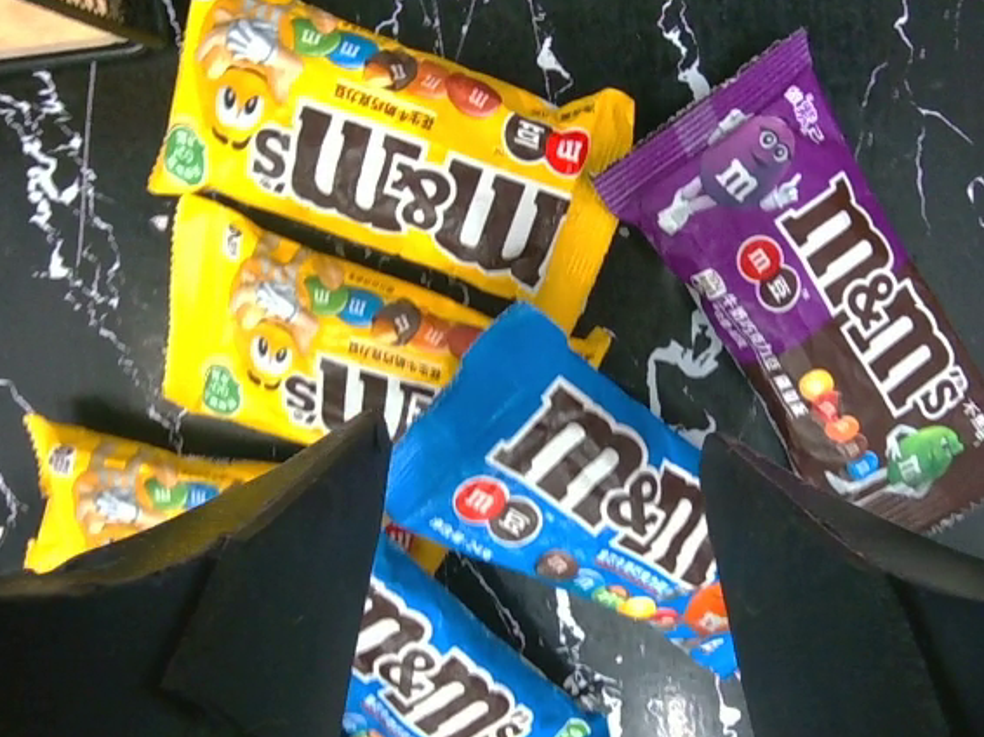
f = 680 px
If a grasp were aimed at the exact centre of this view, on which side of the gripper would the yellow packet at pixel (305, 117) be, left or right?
Left
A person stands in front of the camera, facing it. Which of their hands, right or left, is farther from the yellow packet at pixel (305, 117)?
Left
